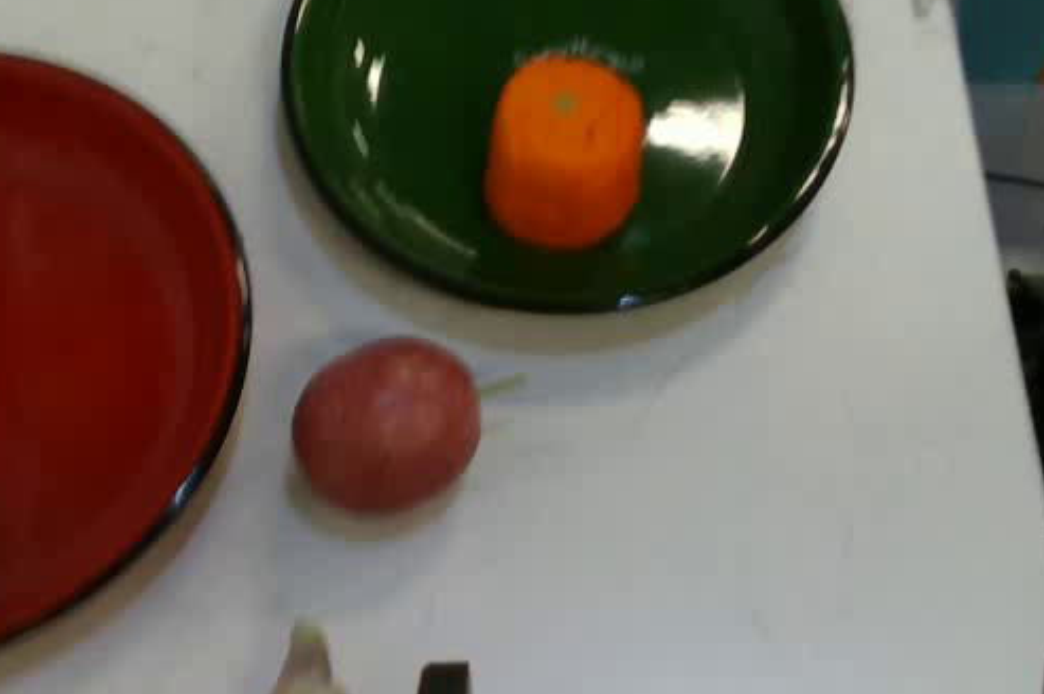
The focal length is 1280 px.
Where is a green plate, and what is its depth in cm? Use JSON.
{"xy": [386, 117], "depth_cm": 52.9}
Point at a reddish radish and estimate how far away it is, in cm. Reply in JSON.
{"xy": [386, 422], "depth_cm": 42.6}
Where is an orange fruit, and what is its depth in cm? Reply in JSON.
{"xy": [566, 151], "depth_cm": 47.5}
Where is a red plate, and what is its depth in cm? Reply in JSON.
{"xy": [51, 324], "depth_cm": 49.0}
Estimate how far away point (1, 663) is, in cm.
44.7
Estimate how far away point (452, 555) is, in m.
0.463
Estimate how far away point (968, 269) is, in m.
0.508
